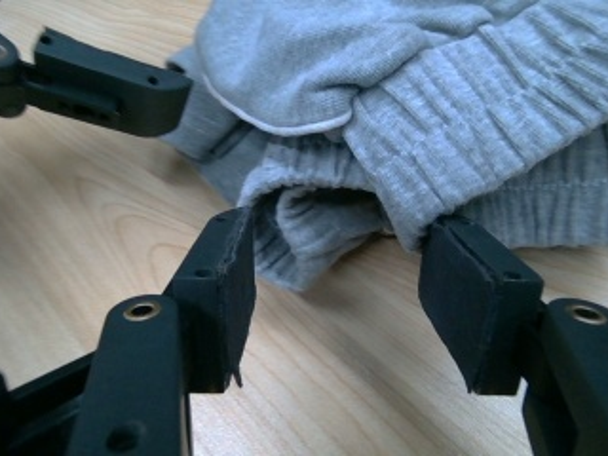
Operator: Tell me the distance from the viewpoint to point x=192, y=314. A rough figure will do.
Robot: The depth is 0.07 m.
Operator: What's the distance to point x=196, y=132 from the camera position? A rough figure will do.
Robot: Approximately 0.19 m.
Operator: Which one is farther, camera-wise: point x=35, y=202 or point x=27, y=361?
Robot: The more distant is point x=35, y=202.
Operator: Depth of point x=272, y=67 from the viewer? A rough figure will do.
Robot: Close to 0.12 m.
